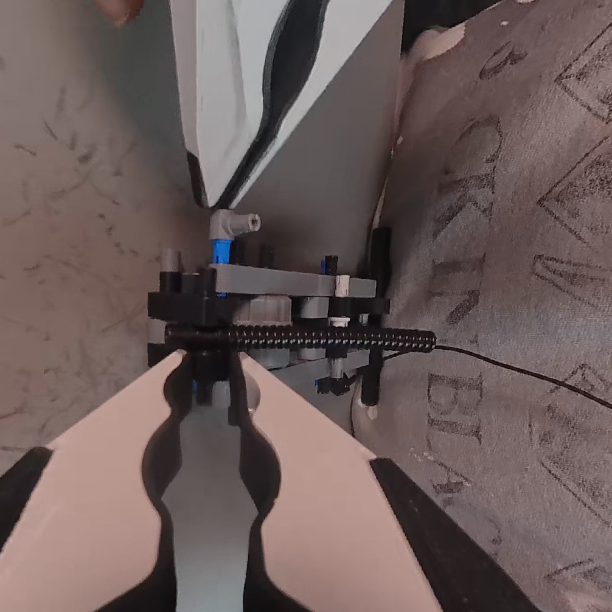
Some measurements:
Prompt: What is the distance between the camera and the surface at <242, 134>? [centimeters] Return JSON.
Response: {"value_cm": 12.7}

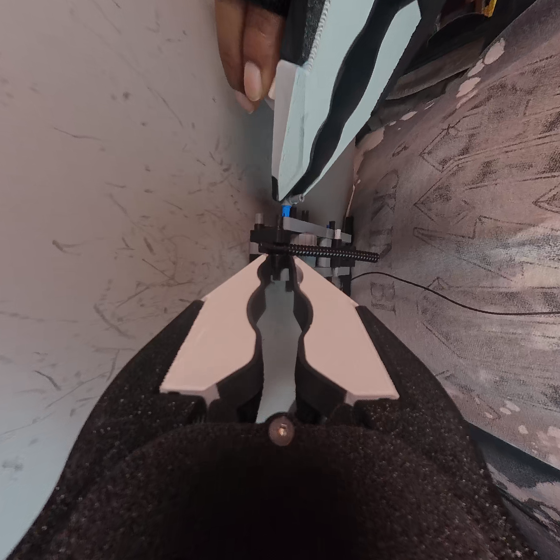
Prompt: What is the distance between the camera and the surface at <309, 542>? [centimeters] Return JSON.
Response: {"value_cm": 3.8}

